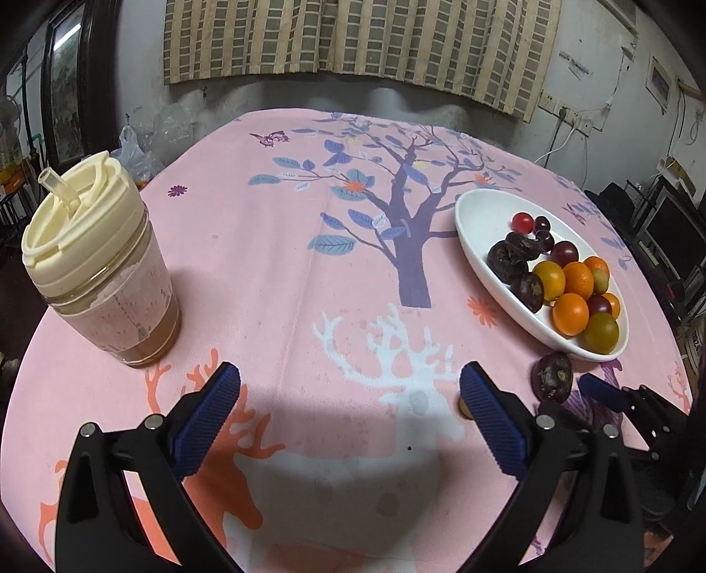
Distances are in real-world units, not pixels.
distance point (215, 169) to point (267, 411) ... 0.310 m
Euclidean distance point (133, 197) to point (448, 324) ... 0.218 m
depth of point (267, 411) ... 0.140 m
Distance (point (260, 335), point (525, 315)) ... 0.188 m
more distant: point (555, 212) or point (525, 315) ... point (555, 212)
